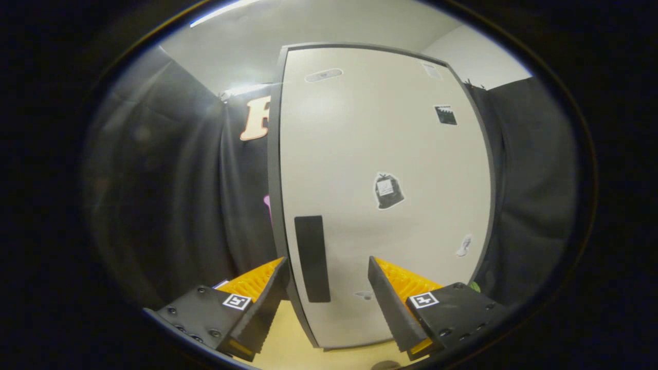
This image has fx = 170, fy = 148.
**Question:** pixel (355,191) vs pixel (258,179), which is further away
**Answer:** pixel (258,179)

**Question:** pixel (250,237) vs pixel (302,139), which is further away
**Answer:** pixel (250,237)

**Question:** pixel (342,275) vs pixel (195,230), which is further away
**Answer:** pixel (195,230)

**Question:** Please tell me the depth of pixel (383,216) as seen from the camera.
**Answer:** ~8.1 inches

